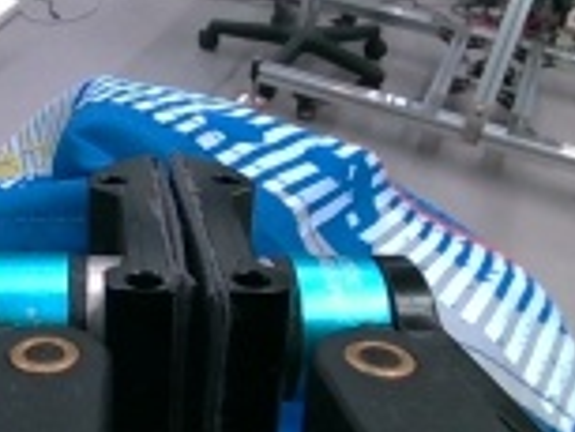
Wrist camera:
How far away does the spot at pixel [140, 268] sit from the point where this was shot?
9 cm
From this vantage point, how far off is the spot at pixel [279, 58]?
208 cm
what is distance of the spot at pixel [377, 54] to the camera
223 cm
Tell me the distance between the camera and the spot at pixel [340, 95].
196 cm
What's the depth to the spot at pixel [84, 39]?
210 cm
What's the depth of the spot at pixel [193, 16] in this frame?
233 cm
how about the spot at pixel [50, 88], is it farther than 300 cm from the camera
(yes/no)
no
